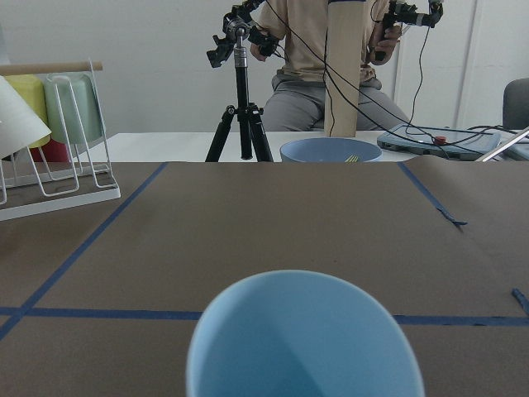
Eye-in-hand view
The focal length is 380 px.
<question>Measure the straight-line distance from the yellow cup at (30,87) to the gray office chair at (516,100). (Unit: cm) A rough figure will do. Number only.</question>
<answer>175</answer>
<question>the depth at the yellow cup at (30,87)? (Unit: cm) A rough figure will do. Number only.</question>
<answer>48</answer>
